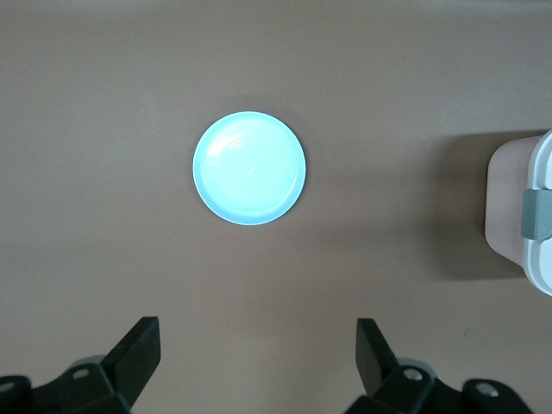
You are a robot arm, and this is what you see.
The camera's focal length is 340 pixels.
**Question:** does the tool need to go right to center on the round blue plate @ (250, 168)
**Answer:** No

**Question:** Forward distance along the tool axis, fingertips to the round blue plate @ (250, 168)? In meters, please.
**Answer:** Around 0.406 meters forward.

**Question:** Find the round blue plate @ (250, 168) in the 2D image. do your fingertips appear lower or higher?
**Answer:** In the 2D image, the fingertips appear lower than the round blue plate @ (250, 168).

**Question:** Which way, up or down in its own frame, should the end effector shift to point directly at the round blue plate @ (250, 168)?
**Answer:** Shift up.

